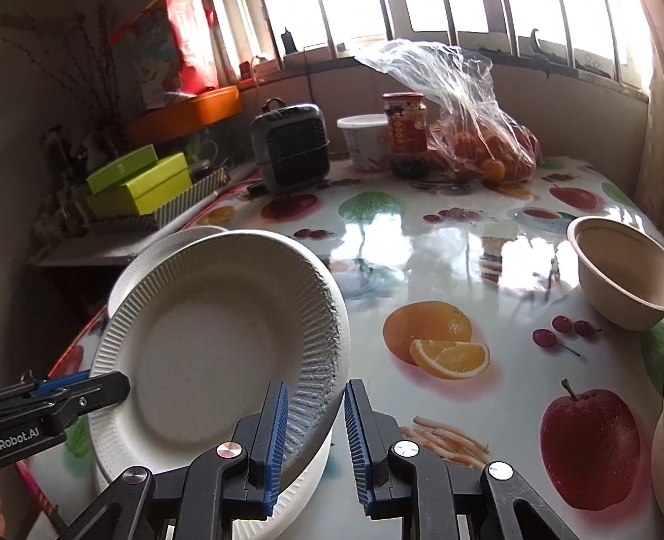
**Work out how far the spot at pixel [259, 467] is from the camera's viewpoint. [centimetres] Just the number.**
6.8

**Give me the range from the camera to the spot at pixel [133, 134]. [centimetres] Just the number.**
65.5

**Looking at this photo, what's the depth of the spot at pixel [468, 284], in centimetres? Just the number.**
24.5

